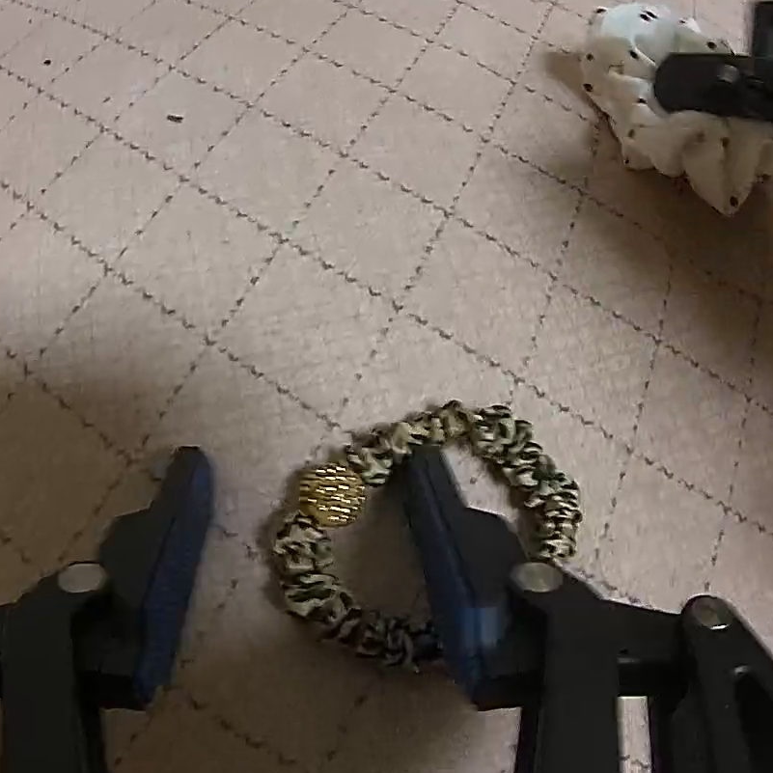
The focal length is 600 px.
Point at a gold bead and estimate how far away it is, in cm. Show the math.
Pixel: (328, 491)
Opposite edges: (296, 495), (365, 495)
Apparent size = 365 − 296 = 69 px
Physical size ≈ 1.4 cm
Distance from the camera = focal length × physical size ÷ apparent size = 600 × 1.4 ÷ 69 = 12.2 cm
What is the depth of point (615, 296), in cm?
14.8
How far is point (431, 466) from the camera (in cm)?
11.1
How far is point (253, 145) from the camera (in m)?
0.169
